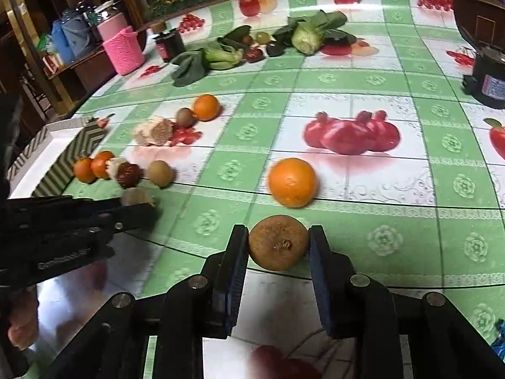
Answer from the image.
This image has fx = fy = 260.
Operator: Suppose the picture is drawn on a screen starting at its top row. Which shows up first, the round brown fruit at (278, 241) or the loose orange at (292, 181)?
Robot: the loose orange
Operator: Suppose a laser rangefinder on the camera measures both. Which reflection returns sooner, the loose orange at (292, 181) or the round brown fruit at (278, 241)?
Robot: the round brown fruit
